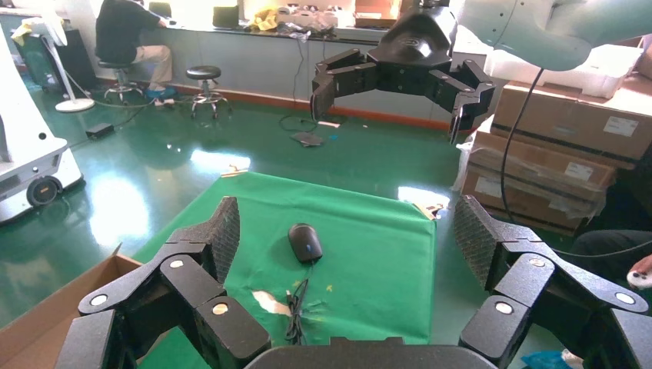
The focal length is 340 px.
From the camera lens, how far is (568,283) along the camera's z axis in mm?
100

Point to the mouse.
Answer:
(304,241)

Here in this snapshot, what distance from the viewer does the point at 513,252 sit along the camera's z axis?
4.43 inches

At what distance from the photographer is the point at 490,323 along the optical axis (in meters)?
0.080
